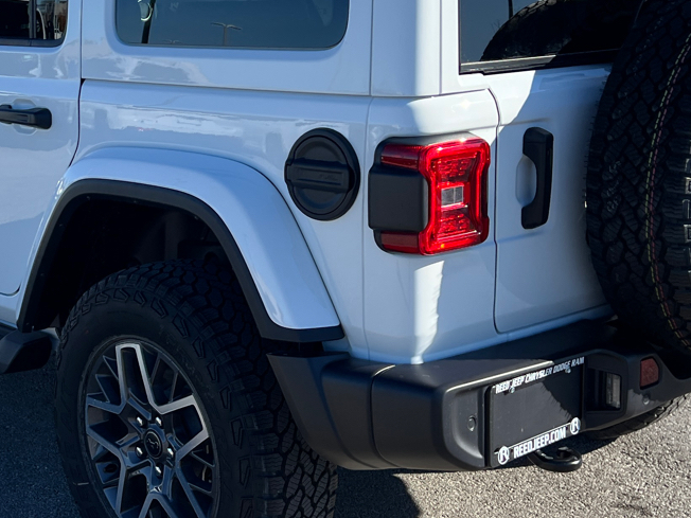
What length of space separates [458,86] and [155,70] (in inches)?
34.9

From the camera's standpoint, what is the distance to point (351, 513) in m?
3.78

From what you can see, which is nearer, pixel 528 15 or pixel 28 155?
pixel 528 15

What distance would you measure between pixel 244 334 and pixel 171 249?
64 cm

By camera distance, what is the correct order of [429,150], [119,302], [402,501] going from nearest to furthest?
[429,150] → [119,302] → [402,501]

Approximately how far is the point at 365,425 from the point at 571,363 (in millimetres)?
548

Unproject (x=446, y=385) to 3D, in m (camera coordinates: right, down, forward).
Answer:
(0.22, 0.27, 2.64)

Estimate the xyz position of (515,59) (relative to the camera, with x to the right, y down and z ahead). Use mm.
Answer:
(390, -464, 2832)

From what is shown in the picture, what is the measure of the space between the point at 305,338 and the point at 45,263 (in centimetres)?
102

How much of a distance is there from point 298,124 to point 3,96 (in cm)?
122

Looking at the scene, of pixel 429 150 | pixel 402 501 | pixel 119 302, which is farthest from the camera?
pixel 402 501

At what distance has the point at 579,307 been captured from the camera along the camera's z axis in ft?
10.1

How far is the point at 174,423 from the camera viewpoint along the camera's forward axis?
3.10 meters

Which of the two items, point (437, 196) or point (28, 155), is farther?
point (28, 155)

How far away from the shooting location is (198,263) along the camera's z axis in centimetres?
308

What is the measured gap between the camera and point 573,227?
9.74ft

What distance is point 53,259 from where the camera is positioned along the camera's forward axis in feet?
11.2

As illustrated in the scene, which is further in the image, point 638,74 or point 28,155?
point 28,155

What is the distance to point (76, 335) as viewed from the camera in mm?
3219

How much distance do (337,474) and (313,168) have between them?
114 cm

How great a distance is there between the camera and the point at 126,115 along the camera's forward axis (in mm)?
3165

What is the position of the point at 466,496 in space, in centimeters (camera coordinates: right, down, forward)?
(39, 77, 395)

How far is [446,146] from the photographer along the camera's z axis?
262 centimetres
